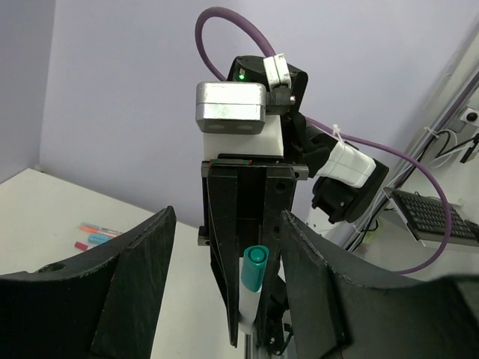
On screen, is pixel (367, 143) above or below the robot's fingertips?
above
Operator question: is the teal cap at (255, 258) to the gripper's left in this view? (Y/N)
N
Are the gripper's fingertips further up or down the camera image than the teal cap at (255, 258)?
up
